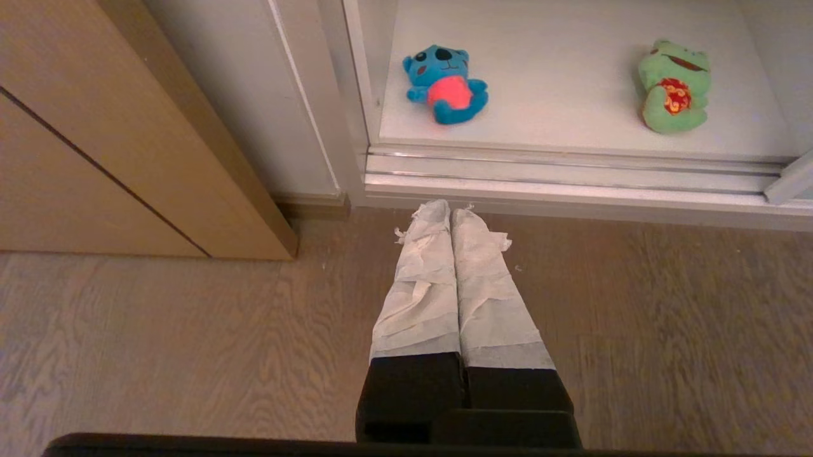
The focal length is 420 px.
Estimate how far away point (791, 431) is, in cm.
61.0
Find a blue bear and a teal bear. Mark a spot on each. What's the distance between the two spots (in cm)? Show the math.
Blue bear: at (444, 89), depth ~ 71.4 cm
Teal bear: at (673, 70), depth ~ 71.4 cm
Difference across the image ~ 40.1 cm
Depth difference = 71.4 - 71.4 = 0.0 cm
Total distance = sqrt(difference across the image**2 + depth difference**2) = sqrt(40.1**2 + 0.0**2) = 40.1 cm
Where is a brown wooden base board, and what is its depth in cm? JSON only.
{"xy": [300, 205], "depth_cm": 74.9}
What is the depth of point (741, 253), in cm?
72.8
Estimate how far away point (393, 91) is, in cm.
81.1
